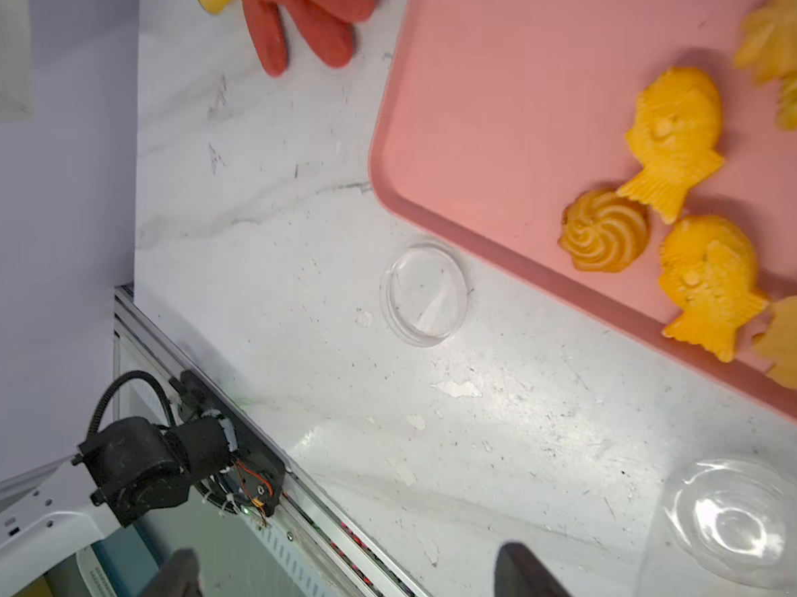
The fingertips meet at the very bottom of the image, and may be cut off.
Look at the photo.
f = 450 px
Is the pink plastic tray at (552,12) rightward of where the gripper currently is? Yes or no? yes
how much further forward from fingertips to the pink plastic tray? 22.0 centimetres
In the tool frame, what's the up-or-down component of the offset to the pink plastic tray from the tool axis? up 11.4 centimetres
